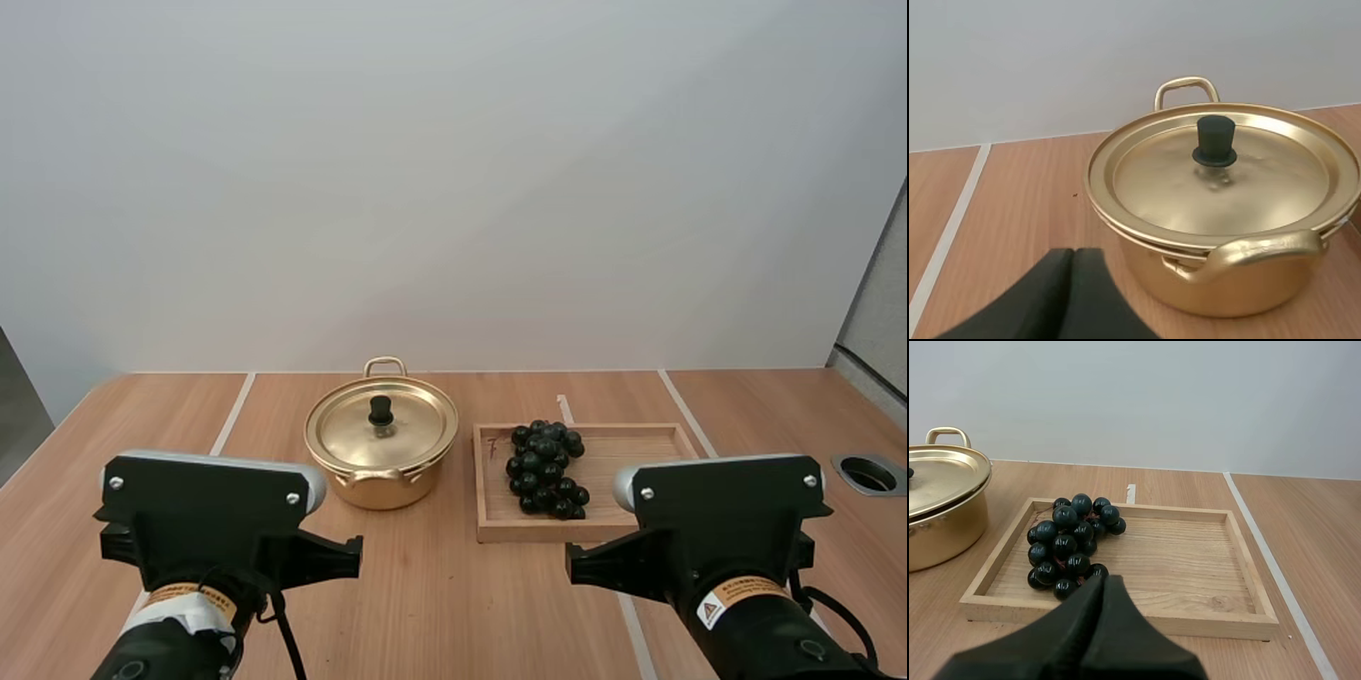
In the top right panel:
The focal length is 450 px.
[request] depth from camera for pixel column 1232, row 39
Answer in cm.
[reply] 44.9 cm.
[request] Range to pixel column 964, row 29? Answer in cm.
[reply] 42.6 cm.
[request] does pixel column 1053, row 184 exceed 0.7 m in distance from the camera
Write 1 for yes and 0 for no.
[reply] 0
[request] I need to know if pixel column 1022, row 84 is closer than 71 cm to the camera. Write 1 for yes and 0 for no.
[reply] 1
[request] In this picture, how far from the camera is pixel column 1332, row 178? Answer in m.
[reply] 0.263 m.
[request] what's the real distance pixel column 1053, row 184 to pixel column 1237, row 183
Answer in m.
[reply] 0.202 m.
